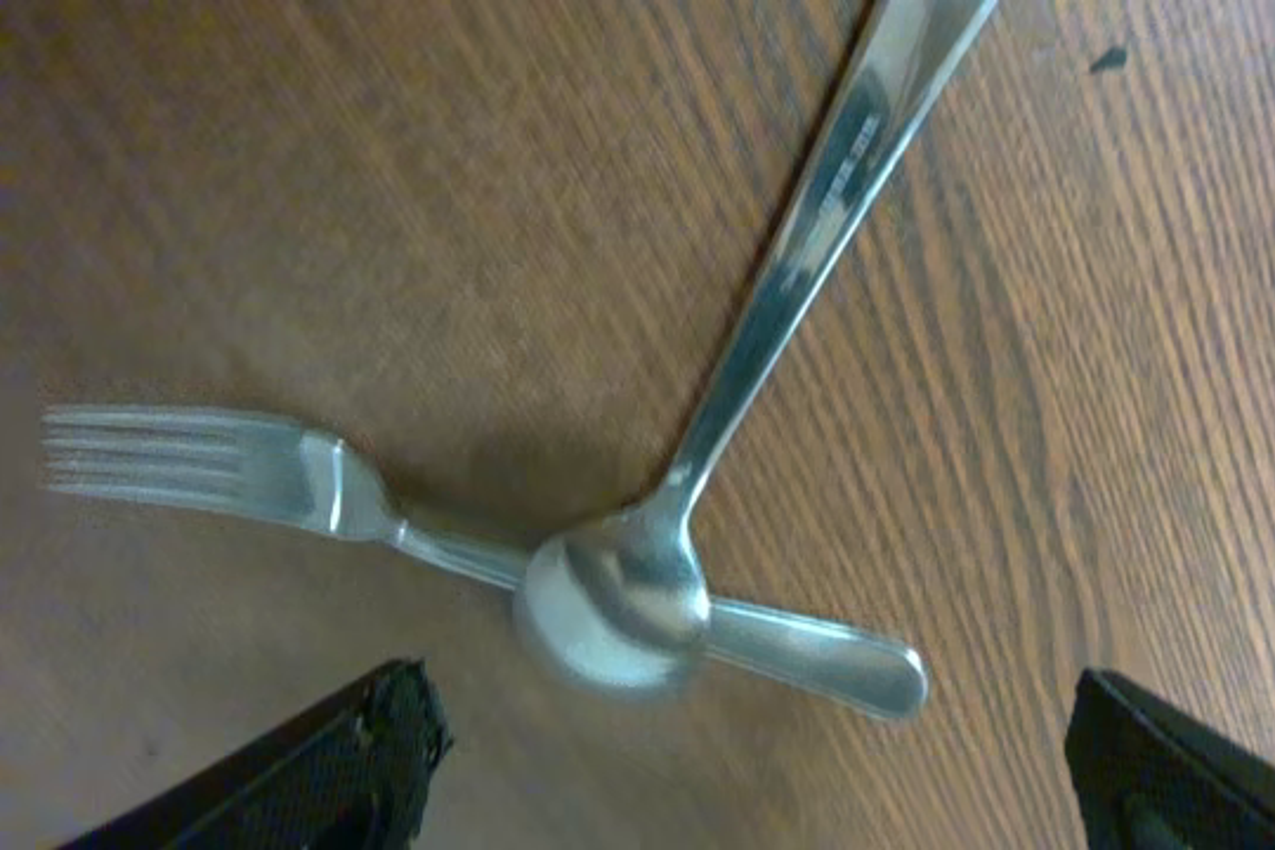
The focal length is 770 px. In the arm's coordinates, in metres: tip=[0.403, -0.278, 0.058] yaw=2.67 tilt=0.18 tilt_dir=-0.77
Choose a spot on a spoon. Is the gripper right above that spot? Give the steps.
Spoon: pixel (615, 603)
Going straight down, the gripper lands at: (803, 478)
Error right in the image ~ -0.040 m
Error up in the image ~ -0.033 m
Image right, in the arm's axes = (cos(yaw), sin(yaw)) = (cos(2.67), sin(2.67)) = (-0.891, 0.454)
Image up, in the arm's axes = (-sin(yaw), cos(yaw)) = (-0.454, -0.891)
Move = error right * image right + error up * image up = -0.040 * (-0.891, 0.454) + (-0.033) * (-0.454, -0.891) = (0.051, 0.011) m
New position = tip + move = (0.403, -0.278) + (0.051, 0.011) = (0.454, -0.267) m
Length of the move = sqrt(0.051**2 + 0.011**2) = 0.052 m
Lined up (within 0.02 m)? 0.052 >= 0.02, so no
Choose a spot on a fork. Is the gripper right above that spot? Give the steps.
Fork: pixel (199, 459)
Going straight down, the gripper lands at: (803, 478)
Error right in the image ~ -0.141 m
Error up in the image ~ -0.007 m, after correcting for the viewing angle (in raw pixels, the point is above the landing spot)
Image right, in the arm's axes = (cos(yaw), sin(yaw)) = (cos(2.67), sin(2.67)) = (-0.891, 0.454)
Image up, in the arm's axes = (-sin(yaw), cos(yaw)) = (-0.454, -0.891)
Move = error right * image right + error up * image up = -0.141 * (-0.891, 0.454) + (-0.007) * (-0.454, -0.891) = (0.129, -0.058) m
New position = tip + move = (0.403, -0.278) + (0.129, -0.058) = (0.532, -0.336) m
Length of the move = sqrt(0.129**2 + (-0.058)**2) = 0.141 m
Lined up (within 0.02 m)? 0.141 >= 0.02, so no
